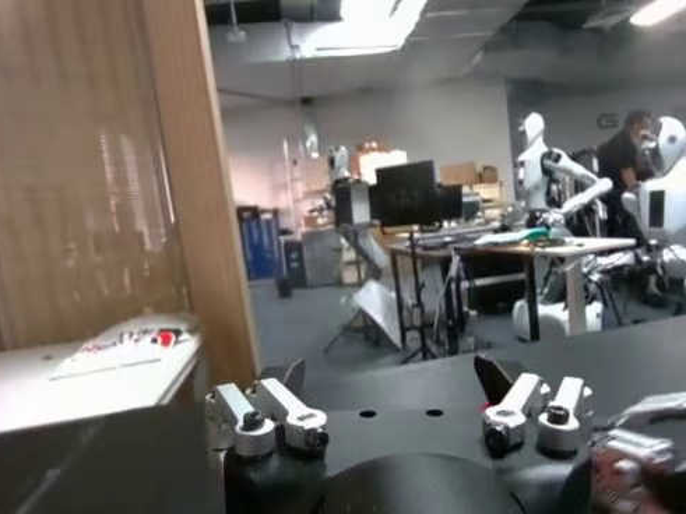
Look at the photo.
<question>Length of the straight line joining the spot at <435, 379> and the dark monitor @ <408, 193>?</question>
<answer>Approximately 1.82m.</answer>
<question>How far is the spot at <59, 144> located from the spot at <349, 359>?</question>
<answer>Approximately 2.40m.</answer>
<question>How far from the camera would you say the spot at <41, 30> is?</question>
<answer>Approximately 1.31m.</answer>
<question>What's the camera's distance to the dark monitor @ <408, 193>?</question>
<answer>Approximately 2.38m.</answer>
<question>which of the spot at <349, 359> and the spot at <197, 66> does the camera see from farther away</question>
<answer>The spot at <349, 359>.</answer>
<question>Tell me how far it is between the spot at <41, 30> and the spot at <190, 284>.</question>
<answer>Approximately 0.81m.</answer>
<question>What's the depth of the spot at <460, 158> in this frame?</question>
<answer>Approximately 7.05m.</answer>
<question>What depth does the camera see the spot at <59, 144> at?</question>
<answer>Approximately 1.34m.</answer>
